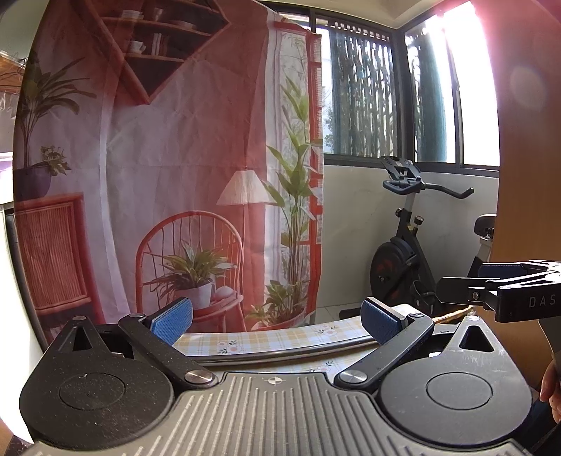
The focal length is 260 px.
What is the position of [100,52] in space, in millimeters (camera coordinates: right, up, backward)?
(-486, 513, -467)

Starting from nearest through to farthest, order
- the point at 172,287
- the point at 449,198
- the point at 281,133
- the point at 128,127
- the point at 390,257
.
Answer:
the point at 128,127 < the point at 172,287 < the point at 281,133 < the point at 449,198 < the point at 390,257

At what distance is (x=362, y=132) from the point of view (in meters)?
1.735

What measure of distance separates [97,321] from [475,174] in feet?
6.091

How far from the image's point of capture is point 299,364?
56.1 centimetres

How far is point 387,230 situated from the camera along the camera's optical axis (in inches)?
68.58

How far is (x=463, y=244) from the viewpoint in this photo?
116.9cm

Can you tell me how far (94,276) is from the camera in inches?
23.30

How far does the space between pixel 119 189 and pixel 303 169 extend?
0.772m

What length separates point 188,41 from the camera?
635 millimetres

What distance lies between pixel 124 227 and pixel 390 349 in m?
0.734

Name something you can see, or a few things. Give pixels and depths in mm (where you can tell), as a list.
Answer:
- yellow checked cloth [267,339]: 671 mm
- exercise bike [403,253]: 1349 mm
- wooden panel [526,140]

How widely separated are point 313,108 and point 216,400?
126.5 centimetres

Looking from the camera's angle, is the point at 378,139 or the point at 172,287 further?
the point at 378,139

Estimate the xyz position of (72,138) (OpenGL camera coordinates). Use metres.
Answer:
(-0.518, 0.253, -0.484)

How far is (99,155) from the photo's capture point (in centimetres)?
55.2

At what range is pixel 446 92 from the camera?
131.3cm

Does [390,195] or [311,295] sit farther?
[390,195]
